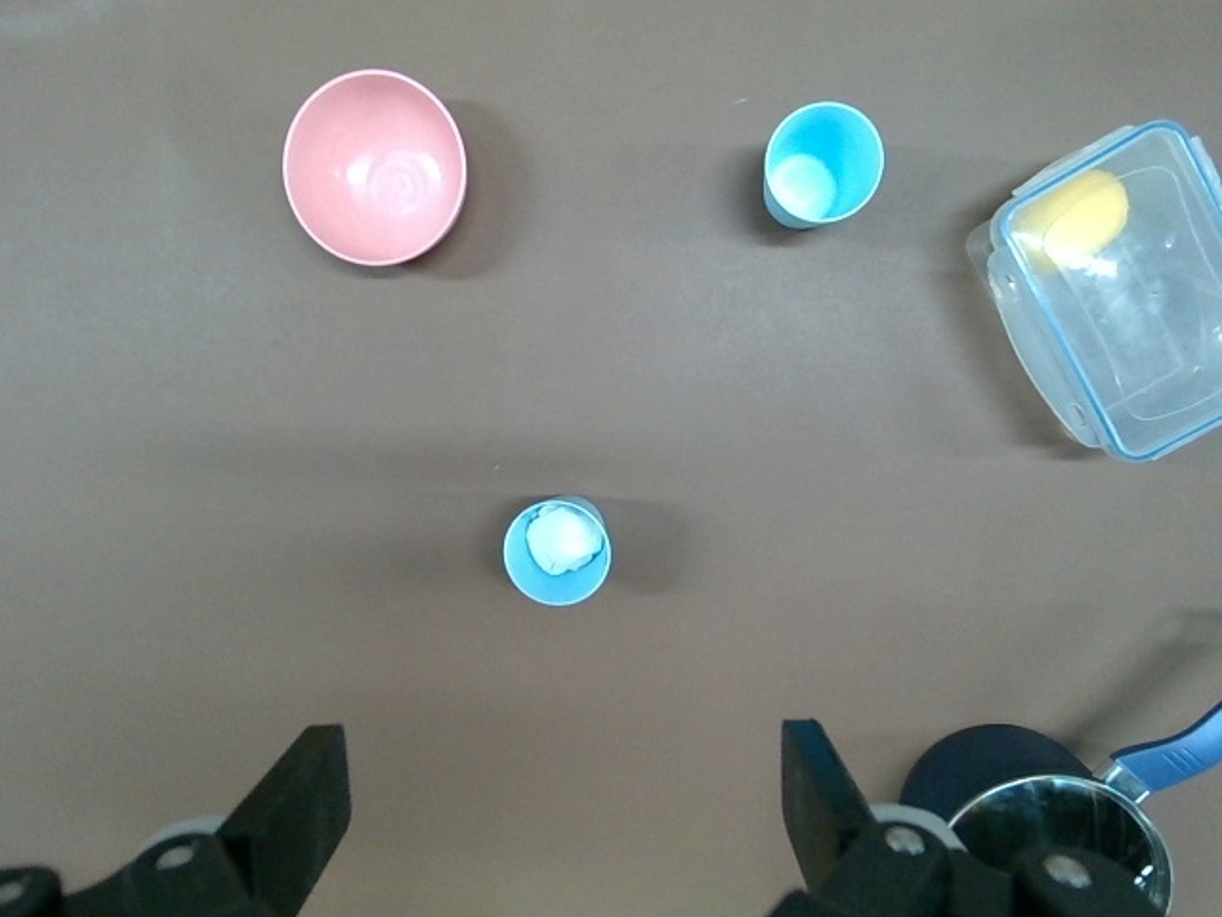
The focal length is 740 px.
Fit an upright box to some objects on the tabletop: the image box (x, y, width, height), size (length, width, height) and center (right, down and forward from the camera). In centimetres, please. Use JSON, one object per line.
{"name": "blue cup", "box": [764, 101, 120, 128], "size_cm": [8.2, 7.6, 6.8], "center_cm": [14.3, -20.6, 53.1]}
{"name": "pink bowl", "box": [283, 69, 185, 197], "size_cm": [13.2, 12.9, 4.6], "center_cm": [-17.3, -21.6, 56.0]}
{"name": "blue cup", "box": [504, 495, 107, 111], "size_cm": [8.0, 7.9, 4.1], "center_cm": [-4.2, 7.2, 59.3]}

